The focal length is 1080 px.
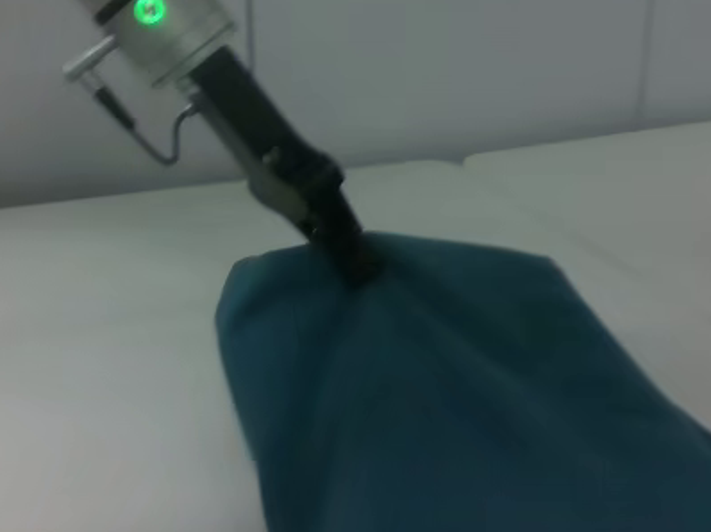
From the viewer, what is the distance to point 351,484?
0.504 m

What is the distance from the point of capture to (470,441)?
53.6cm

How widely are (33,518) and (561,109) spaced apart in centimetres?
68.9

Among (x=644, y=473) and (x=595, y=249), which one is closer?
(x=644, y=473)

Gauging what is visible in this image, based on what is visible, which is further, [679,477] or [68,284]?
[68,284]

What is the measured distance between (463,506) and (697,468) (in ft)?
0.377

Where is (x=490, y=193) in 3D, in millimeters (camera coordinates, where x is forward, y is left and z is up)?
(898, -111, 60)

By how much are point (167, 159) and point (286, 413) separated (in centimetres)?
39.6

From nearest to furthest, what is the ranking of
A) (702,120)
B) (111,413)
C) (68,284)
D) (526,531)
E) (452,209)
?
(526,531) < (111,413) < (68,284) < (452,209) < (702,120)

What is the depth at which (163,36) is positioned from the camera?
0.515 meters

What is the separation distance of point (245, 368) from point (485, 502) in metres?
0.168

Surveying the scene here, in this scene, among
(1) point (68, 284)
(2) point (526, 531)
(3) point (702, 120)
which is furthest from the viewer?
(3) point (702, 120)

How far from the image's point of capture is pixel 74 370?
0.617 metres

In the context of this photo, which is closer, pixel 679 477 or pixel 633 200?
pixel 679 477

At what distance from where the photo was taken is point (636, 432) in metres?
0.547

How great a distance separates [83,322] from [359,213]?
0.854ft

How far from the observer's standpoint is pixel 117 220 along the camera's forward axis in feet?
2.735

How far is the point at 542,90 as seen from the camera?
101.4cm

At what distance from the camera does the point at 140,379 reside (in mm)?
610

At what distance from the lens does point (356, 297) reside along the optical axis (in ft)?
2.106

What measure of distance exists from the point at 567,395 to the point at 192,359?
0.213 metres

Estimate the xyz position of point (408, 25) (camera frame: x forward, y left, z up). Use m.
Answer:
(0.937, -0.046, 0.209)

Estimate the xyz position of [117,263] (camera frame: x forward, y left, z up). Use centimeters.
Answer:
(75.7, 16.8, 0.2)
